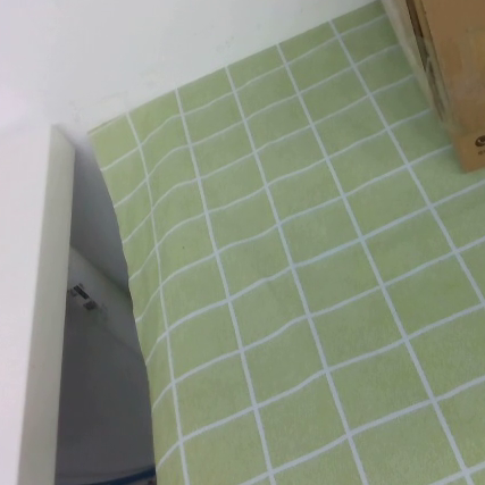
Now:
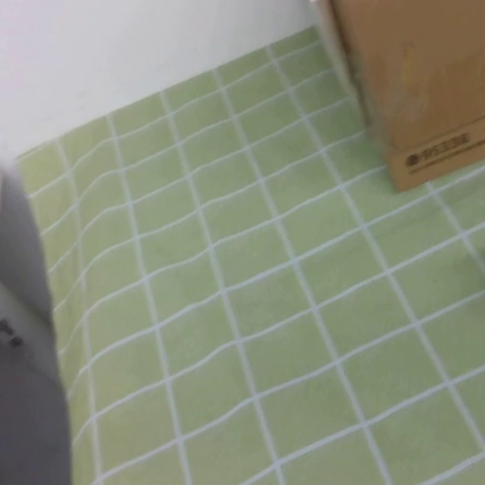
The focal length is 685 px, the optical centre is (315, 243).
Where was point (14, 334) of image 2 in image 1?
[88, 298]
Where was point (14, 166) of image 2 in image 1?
[86, 139]
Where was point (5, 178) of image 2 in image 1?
[77, 151]
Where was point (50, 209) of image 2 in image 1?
[122, 182]
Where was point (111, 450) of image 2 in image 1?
[190, 415]
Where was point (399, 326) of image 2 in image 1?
[467, 306]
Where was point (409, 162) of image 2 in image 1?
[478, 143]
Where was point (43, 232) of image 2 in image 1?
[116, 204]
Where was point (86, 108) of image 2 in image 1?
[155, 83]
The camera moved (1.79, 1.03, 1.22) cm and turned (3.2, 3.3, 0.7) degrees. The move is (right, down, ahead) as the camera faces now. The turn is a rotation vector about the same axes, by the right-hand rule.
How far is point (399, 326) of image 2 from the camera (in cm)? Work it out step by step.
Same point in image 1: (467, 306)
Lens distortion: small
Corrected for the turn = (467, 306) rotated by (-3.2, -3.3, -0.7) degrees = (428, 342)
Parallax in x = 428 - 399 = 29 px
Pixels from centre = 428 - 315 = 113 px
Depth = (focal length · move right - pixels from centre · move ahead) / parallax = (685 · 1.79 - 113 · 1.22) / 29 = (1226.15 - 137.86) / 29 = 1088.29 / 29 = 37.5 cm
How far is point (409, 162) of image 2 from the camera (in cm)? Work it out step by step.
Same point in image 1: (478, 143)
Lens distortion: small
Corrected for the turn = (478, 143) rotated by (-3.2, -3.3, -0.7) degrees = (435, 181)
Parallax in x = 435 - 409 = 26 px
Pixels from centre = 435 - 315 = 120 px
Depth = (focal length · move right - pixels from centre · move ahead) / parallax = (685 · 1.79 - 120 · 1.22) / 26 = (1226.15 - 146.4) / 26 = 1079.75 / 26 = 41.5 cm
